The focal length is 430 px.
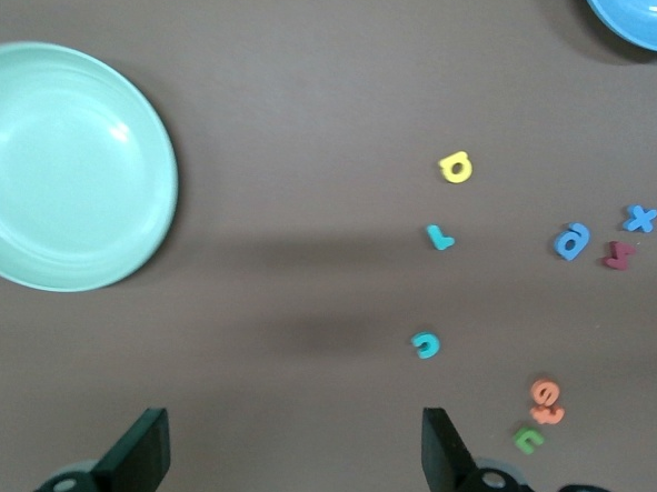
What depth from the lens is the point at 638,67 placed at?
0.386 meters

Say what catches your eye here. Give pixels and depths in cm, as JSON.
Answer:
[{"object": "blue plate", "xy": [631, 7], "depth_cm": 36.5}, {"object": "green plate", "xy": [58, 168], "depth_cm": 36.3}]

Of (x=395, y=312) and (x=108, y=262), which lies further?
(x=395, y=312)

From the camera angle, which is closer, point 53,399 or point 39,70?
point 39,70

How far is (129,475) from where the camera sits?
0.118 m

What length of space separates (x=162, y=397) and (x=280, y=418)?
11.7cm

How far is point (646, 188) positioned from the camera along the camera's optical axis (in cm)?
40.7

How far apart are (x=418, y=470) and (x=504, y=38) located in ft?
1.404

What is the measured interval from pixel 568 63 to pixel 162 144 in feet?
1.168

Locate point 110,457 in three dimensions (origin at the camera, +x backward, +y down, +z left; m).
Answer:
(-0.115, 0.058, 0.060)

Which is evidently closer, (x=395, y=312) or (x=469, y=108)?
(x=469, y=108)

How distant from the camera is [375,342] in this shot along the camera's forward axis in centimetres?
41.9

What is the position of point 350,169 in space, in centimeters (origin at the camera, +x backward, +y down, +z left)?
(-38.6, -6.8, -2.0)

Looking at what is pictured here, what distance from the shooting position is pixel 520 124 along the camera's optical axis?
38.9cm

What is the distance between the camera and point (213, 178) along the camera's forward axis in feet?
1.244

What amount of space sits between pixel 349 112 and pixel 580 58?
8.24 inches

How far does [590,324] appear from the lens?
1.412 ft

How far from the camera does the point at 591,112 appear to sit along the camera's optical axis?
391mm
